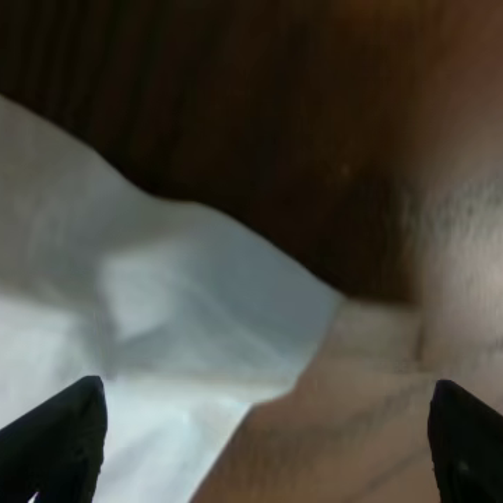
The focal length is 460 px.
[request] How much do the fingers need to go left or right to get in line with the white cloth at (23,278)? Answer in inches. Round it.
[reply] left by 2 in
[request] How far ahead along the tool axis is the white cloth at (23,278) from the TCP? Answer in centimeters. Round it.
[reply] approx. 2 cm
